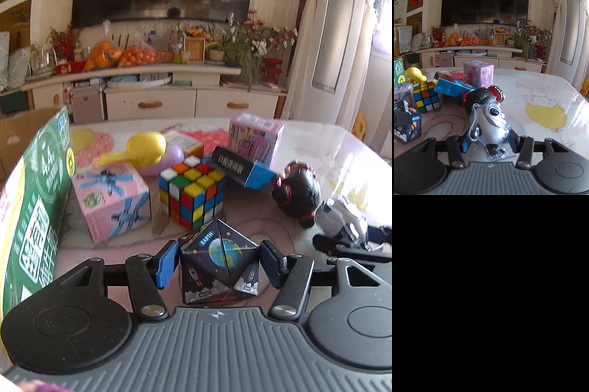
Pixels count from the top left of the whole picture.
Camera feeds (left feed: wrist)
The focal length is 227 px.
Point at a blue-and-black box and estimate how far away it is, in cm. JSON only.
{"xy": [245, 172], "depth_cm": 19.2}
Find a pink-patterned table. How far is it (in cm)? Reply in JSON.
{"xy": [263, 217], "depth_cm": 25.4}
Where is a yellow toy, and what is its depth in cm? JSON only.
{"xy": [142, 151], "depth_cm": 21.0}
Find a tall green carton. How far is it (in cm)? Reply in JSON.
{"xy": [36, 193], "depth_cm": 14.5}
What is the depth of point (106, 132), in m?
0.387
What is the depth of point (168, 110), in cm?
124.6
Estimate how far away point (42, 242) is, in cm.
14.9
